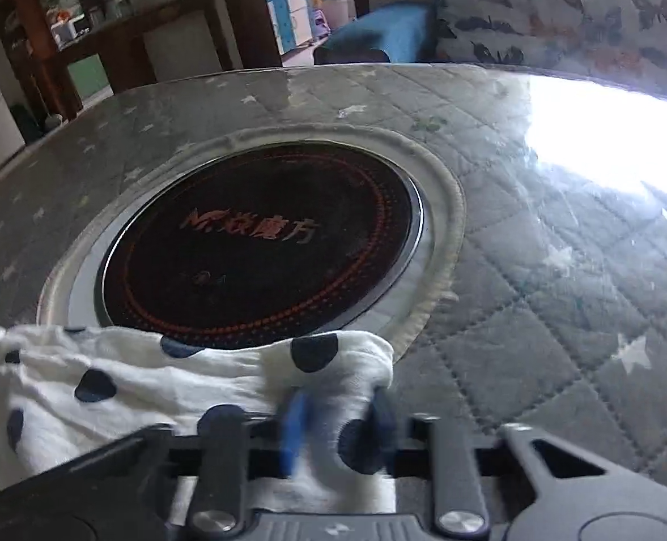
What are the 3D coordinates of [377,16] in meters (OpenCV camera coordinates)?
(0.157, -0.935, 1.342)

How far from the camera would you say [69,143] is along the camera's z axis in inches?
22.06

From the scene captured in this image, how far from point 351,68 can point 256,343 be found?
435mm

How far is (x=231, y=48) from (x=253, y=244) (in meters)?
2.542

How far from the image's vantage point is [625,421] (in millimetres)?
142

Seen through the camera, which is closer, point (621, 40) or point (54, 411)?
point (54, 411)

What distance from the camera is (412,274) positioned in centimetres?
22.9

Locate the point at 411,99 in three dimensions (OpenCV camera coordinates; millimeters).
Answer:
(80, -178, 407)

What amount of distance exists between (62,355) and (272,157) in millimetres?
251

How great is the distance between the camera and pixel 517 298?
20.3cm

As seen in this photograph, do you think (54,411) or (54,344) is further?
(54,344)

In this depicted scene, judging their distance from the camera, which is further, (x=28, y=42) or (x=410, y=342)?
(x=28, y=42)

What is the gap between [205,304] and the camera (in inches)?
9.46

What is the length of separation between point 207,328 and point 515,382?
162 millimetres

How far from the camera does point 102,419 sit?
139 millimetres

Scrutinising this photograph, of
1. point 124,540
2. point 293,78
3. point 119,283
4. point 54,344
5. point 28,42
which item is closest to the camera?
point 124,540

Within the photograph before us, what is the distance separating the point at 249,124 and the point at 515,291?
0.326m

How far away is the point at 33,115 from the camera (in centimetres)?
334.8

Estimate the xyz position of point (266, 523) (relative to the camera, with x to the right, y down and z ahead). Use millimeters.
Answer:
(-10, 36, 53)

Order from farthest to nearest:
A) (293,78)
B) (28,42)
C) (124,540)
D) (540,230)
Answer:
(28,42) → (293,78) → (540,230) → (124,540)

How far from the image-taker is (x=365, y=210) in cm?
27.9

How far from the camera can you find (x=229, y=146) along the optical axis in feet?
1.290

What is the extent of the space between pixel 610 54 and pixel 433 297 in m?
1.631
